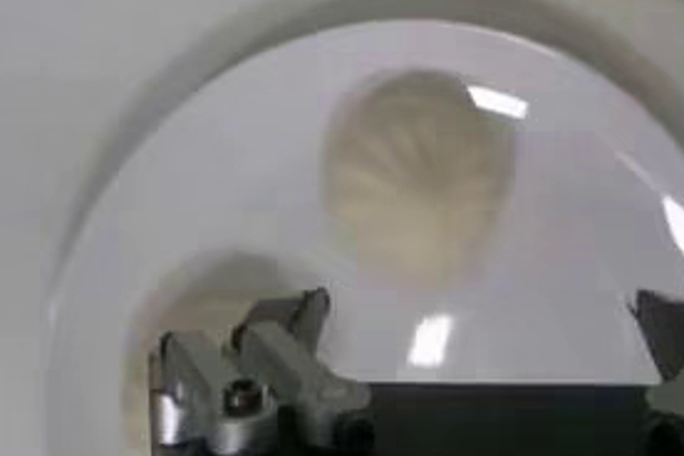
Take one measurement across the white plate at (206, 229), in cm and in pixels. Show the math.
True span ≈ 27.7 cm
Opposite edges: (47, 374), (667, 136)
Span in pixels = √((667 - 47)² + (374 - 136)²) = 664 px
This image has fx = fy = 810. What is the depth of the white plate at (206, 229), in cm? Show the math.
Depth = focal length · true span / span in pixels = 810 · 27.7 / 664 = 33.8 cm
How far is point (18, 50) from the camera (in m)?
0.344
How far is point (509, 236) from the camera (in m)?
0.367
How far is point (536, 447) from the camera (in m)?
0.148
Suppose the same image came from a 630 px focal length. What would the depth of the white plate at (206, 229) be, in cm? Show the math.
Depth = focal length · true span / span in pixels = 630 · 27.7 / 664 = 26.3 cm
